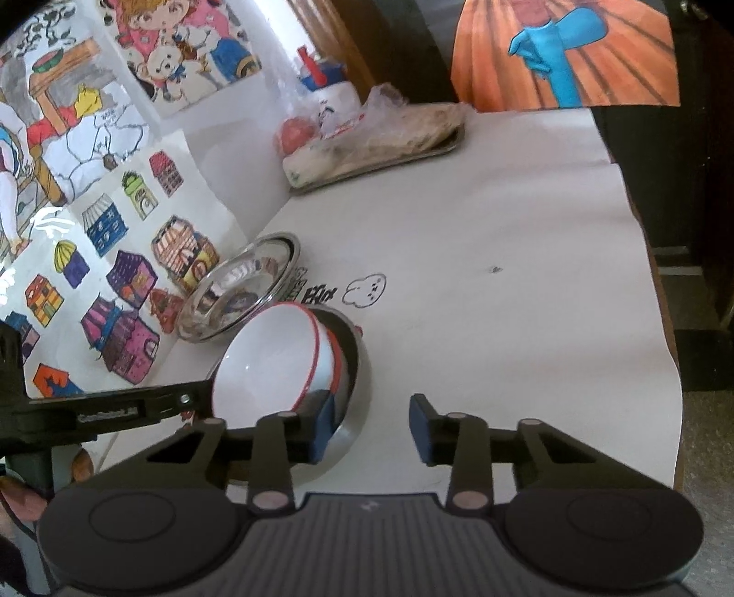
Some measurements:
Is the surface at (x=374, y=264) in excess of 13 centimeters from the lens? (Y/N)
Y
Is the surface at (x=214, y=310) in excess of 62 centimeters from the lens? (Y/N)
N
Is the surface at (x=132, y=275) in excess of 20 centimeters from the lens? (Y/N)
Y
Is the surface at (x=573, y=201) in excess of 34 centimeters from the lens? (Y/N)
N
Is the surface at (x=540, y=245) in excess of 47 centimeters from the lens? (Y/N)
N
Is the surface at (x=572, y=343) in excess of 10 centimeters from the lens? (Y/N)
Y
